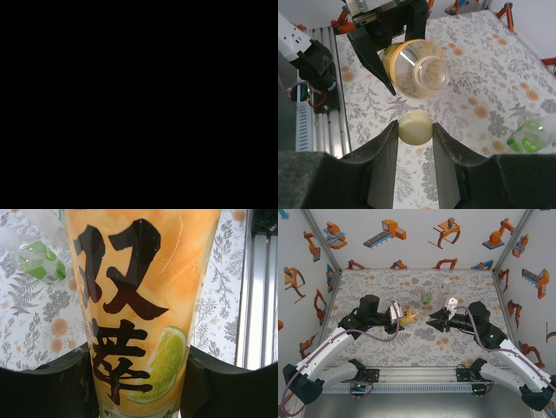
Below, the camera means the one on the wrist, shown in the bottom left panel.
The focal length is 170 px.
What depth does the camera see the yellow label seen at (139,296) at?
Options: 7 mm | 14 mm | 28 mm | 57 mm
57 mm
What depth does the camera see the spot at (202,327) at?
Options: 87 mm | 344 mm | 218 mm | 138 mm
344 mm
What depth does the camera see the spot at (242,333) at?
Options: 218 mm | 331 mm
331 mm
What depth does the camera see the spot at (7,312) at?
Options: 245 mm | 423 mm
423 mm
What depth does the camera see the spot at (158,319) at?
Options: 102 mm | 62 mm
62 mm
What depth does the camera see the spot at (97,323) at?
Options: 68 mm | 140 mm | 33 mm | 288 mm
68 mm
